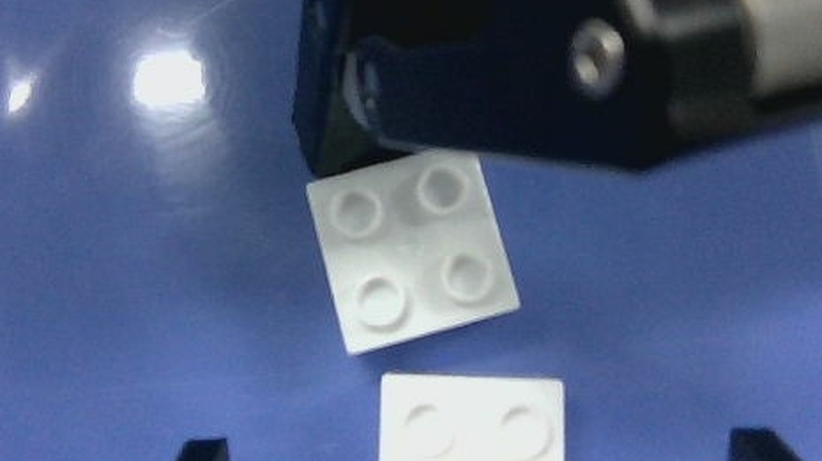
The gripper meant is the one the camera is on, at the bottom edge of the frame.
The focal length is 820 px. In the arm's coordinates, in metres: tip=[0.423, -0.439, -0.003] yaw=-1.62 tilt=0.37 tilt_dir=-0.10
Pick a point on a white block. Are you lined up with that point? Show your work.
White block: pixel (471, 447)
Spot straight below the gripper: (474, 452)
Offset right in the image ≈ -0.002 m
Offset up in the image ≈ 0.002 m
Image right, in the arm's axes = (cos(yaw), sin(yaw)) = (cos(-1.62), sin(-1.62)) = (-0.049, -0.999)
Image up, in the arm's axes = (-sin(yaw), cos(yaw)) = (0.999, -0.049)
Move = offset right × image right + offset up × image up = -0.002 × (-0.049, -0.999) + 0.002 × (0.999, -0.049) = (0.002, 0.002) m
Goal = tip + move = (0.423, -0.439) + (0.002, 0.002) = (0.425, -0.437) m
Length of the move = √(0.002² + 0.002²) = 0.003 m
Lined up (within 0.02 m)? 0.003 < 0.02, so yes
